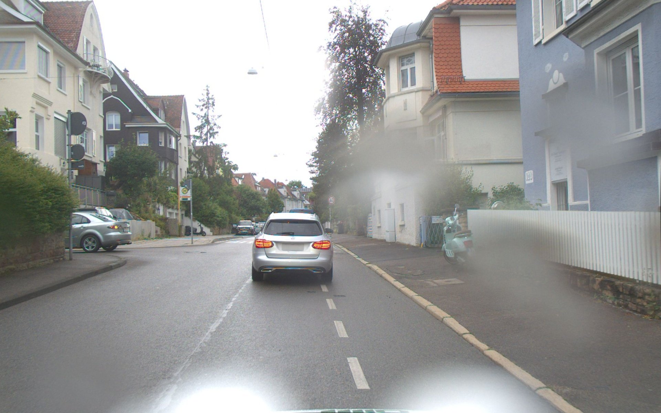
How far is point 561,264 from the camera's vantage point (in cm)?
963

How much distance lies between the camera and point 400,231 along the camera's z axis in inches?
936

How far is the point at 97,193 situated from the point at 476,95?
76.4 ft

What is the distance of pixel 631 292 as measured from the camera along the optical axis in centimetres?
761

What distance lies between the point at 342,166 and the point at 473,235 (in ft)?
73.2

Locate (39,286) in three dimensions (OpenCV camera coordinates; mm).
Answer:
(-5448, 1463, 10206)

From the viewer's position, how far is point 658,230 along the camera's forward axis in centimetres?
723

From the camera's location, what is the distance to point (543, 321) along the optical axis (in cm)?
728

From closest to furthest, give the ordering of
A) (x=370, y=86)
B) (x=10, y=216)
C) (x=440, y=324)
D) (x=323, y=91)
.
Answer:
1. (x=440, y=324)
2. (x=10, y=216)
3. (x=370, y=86)
4. (x=323, y=91)

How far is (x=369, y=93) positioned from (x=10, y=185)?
27.4 metres

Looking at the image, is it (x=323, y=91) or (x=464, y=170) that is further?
(x=323, y=91)

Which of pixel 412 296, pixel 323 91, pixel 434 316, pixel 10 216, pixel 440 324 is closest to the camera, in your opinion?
pixel 440 324

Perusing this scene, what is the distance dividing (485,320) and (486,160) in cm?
1498

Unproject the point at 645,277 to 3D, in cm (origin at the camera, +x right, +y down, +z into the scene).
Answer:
(418, 96, 750)

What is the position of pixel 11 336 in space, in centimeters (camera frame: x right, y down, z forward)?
(-390, 153, 667)

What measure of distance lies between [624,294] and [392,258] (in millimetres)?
9350

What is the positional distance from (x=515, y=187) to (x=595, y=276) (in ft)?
41.8

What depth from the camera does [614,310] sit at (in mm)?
7463

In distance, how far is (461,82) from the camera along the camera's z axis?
70.7 feet

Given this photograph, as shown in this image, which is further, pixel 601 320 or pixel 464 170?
pixel 464 170

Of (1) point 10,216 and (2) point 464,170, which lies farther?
(2) point 464,170

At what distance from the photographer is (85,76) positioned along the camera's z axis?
36993 mm

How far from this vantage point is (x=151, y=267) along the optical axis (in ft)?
46.9
